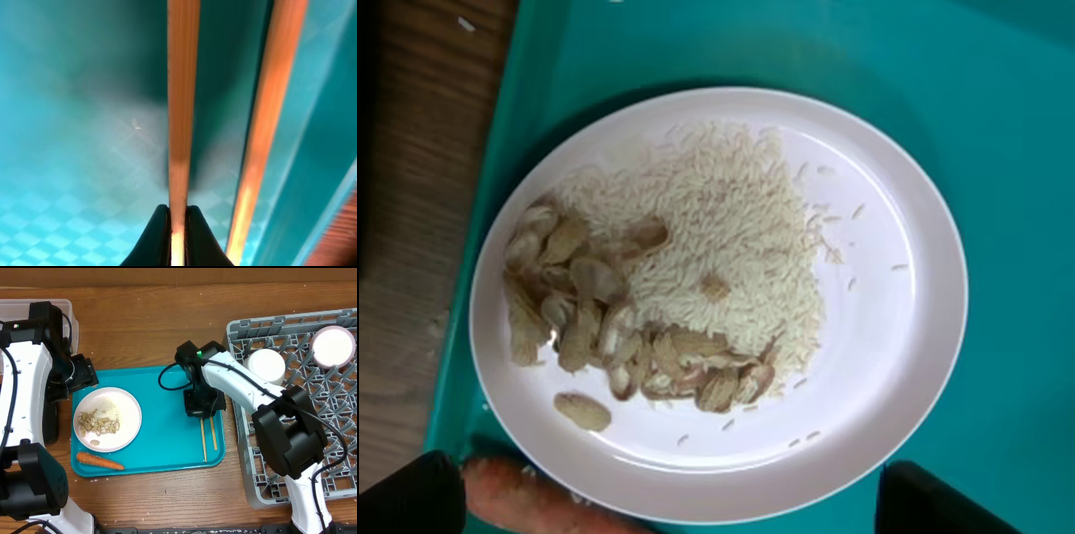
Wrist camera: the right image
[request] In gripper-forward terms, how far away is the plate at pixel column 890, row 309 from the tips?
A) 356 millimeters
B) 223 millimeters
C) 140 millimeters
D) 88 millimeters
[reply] C)
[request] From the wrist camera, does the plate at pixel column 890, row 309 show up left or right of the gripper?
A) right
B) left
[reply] A)
